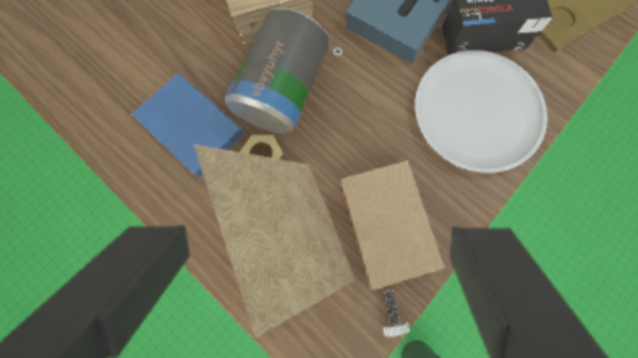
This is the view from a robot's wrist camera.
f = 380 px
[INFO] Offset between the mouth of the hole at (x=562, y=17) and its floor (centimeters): 0.5
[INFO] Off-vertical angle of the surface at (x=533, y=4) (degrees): 90
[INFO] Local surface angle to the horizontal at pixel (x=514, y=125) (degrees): 0
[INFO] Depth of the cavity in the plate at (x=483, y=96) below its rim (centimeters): 1.1
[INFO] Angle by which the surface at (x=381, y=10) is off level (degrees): 0
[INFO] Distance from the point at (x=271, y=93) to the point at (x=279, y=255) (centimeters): 15.0
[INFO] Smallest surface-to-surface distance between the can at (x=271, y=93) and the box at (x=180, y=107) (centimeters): 0.8
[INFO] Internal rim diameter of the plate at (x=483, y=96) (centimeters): 13.4
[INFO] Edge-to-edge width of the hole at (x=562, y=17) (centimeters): 3.1
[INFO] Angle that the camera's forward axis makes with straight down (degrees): 13
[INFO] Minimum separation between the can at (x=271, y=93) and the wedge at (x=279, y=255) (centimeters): 3.3
